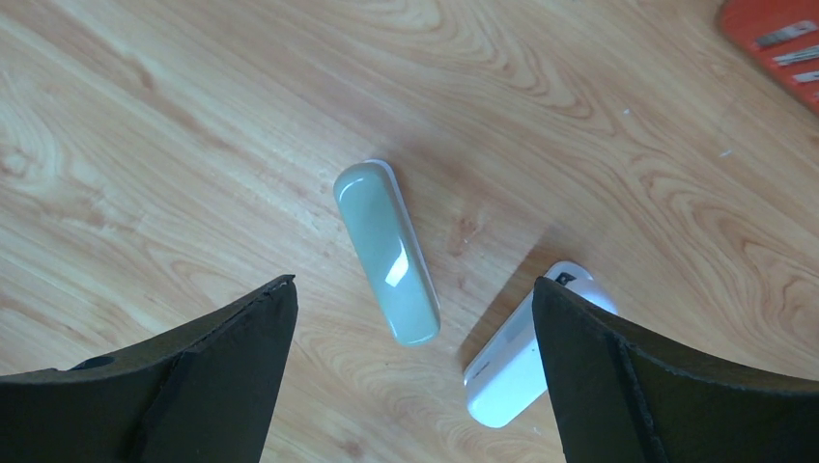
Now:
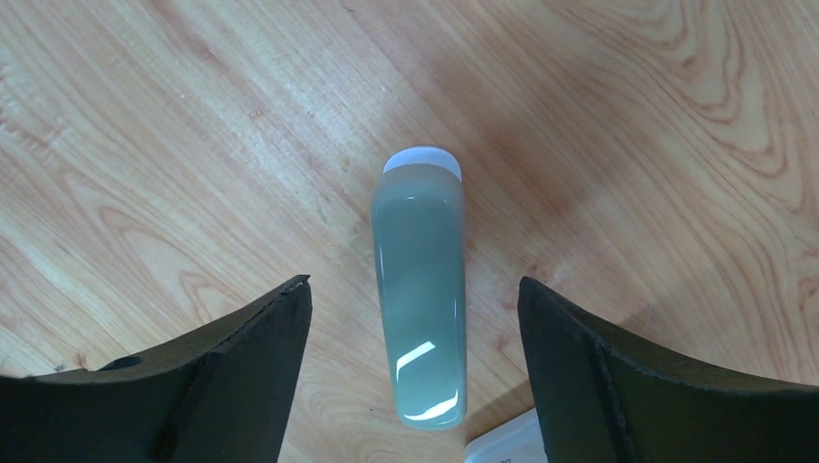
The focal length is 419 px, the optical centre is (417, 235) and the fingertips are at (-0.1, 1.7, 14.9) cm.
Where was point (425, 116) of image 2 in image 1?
[362, 143]
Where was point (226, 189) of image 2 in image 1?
[250, 226]
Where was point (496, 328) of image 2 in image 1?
[453, 272]
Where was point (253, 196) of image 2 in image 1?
[268, 225]
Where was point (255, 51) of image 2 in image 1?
[251, 135]
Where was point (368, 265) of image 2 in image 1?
[352, 251]
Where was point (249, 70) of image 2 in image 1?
[250, 147]
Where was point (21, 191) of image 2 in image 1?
[120, 266]
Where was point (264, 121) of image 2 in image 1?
[265, 175]
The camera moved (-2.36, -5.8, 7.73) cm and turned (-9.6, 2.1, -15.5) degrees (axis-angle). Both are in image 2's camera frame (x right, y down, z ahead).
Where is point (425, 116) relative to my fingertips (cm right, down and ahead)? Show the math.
In image 1: (362, 143)
Lens distortion: small
With the camera's turn undone = (362, 143) rotated by (9.6, -2.1, 15.5) degrees = (381, 52)
Parallax in y = 52 - 116 = -64 px
Pixels from centre = 52 - 235 = -183 px
Depth = (focal length * move down - pixels from centre * move ahead) / parallax = (419 * (-5.8) - (-183) * 7.73) / (-64) = (-2430.2 - (-1414.59)) / (-64) = -1015.61 / (-64) = 15.9 cm
Right of the camera = (x - centre x) * depth / focal length = (425 - 417) * 15.9 / 419 = 0.3 cm
Down from the camera = (y - centre y) * depth / focal length = (116 - 235) * 15.9 / 419 = -4.5 cm
Offset = (right, down, depth) - fingertips = (0.3, -4.5, 15.9) - (-0.1, 1.7, 14.9) = (0.4, -6.2, 1.0) cm
Between the fingers? no
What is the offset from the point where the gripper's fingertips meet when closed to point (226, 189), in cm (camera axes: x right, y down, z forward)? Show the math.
In image 1: (250, 226)
Lens distortion: small
With the camera's turn undone = (250, 226) rotated by (9.6, -2.1, 15.5) degrees = (246, 106)
Parallax in y = 106 - 189 = -83 px
Pixels from centre = 106 - 235 = -129 px
Depth = (focal length * move down - pixels from centre * move ahead) / parallax = (419 * (-5.8) - (-129) * 7.73) / (-83) = (-2430.2 - (-997.17)) / (-83) = -1433.03 / (-83) = 17.3 cm
Right of the camera = (x - centre x) * depth / focal length = (226 - 417) * 17.3 / 419 = -7.9 cm
Down from the camera = (y - centre y) * depth / focal length = (189 - 235) * 17.3 / 419 = -1.9 cm
Offset = (right, down, depth) - fingertips = (-7.9, -1.9, 17.3) - (-0.1, 1.7, 14.9) = (-7.8, -3.6, 2.4) cm
Between the fingers? no
